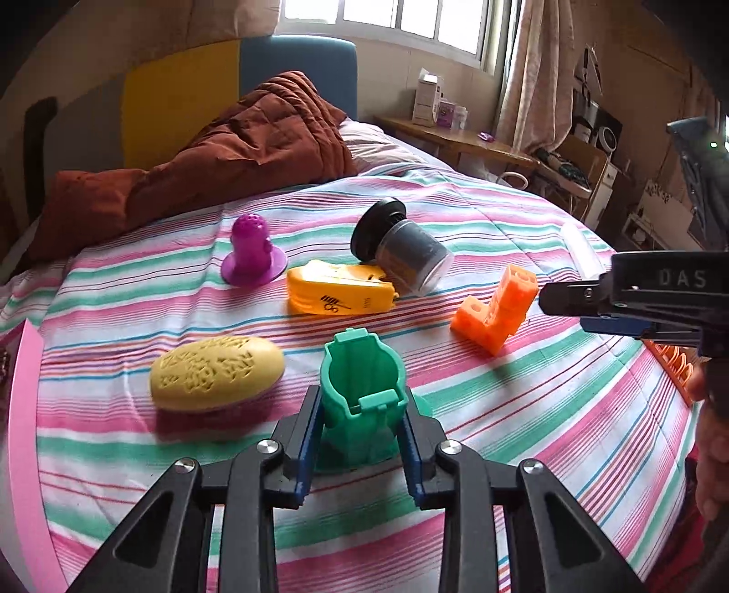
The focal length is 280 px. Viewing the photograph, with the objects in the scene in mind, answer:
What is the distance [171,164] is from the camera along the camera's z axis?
0.236 m

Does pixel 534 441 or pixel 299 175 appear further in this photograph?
pixel 299 175

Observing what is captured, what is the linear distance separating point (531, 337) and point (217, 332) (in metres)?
0.223

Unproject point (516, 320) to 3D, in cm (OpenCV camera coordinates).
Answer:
(9.6, 0.1, 15.1)

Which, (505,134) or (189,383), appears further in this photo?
(505,134)

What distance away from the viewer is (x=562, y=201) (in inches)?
52.61

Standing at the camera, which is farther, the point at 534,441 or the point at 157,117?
the point at 157,117

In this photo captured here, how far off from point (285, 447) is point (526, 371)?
0.160 metres

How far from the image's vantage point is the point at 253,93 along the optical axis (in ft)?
1.265

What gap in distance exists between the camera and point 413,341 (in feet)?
0.576

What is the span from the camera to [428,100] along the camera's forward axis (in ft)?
2.498

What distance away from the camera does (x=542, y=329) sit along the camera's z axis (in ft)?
0.635

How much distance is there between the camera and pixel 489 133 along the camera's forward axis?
117.3 cm

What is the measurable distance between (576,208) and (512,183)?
3.515 ft

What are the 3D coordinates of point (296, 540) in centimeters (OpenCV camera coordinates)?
(-2.6, 9.3, 8.8)

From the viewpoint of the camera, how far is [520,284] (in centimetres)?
13.7

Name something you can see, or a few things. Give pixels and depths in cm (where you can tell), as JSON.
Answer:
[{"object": "striped bedspread", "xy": [523, 410], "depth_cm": 14.2}, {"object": "green holder", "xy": [359, 392]}]

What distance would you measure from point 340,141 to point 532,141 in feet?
4.575
